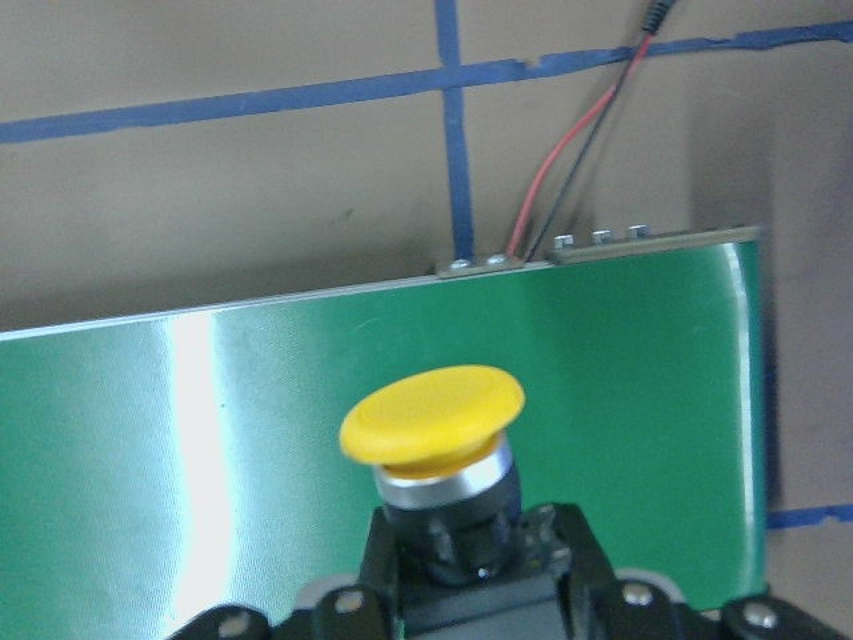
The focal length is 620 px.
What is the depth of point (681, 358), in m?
0.243
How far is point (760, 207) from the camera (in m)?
0.298
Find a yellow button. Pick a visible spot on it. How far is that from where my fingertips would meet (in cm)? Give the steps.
Where the fingertips would meet: pixel (474, 543), depth: about 16.0 cm
Yellow button: pixel (424, 423), depth: about 14.0 cm
Ahead = object depth - fingertip depth = 14.0 - 16.0 = -2.0 cm
Right of the fingertips: about -1.3 cm
Down from the fingertips: about -3.4 cm
Distance = sqrt(ahead^2 + right^2 + down^2) = sqrt((-2.0)^2 + (-1.3)^2 + (-3.4)^2) = 4.2 cm
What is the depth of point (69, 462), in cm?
25.7
